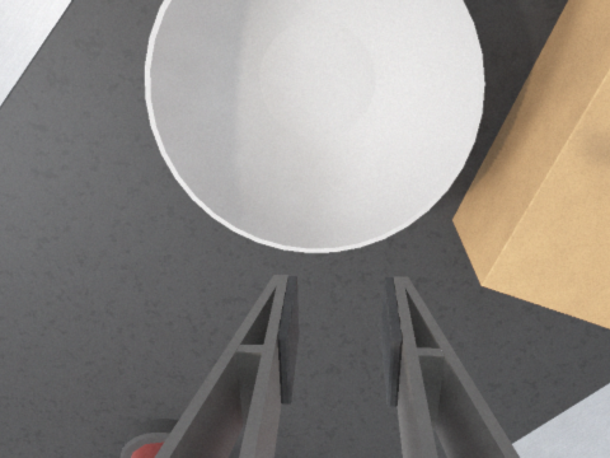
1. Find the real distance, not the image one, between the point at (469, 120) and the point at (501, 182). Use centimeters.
About 6.0 centimeters.
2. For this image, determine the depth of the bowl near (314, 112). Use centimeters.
Somewhere near 38.1 centimeters.
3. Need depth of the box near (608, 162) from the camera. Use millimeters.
About 291 millimeters.
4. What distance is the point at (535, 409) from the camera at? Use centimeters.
The point at (535, 409) sits about 50.0 centimeters away.
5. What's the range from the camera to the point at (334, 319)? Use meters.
I'd estimate 0.466 meters.
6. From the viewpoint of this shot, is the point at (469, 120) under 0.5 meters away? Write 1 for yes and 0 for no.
1
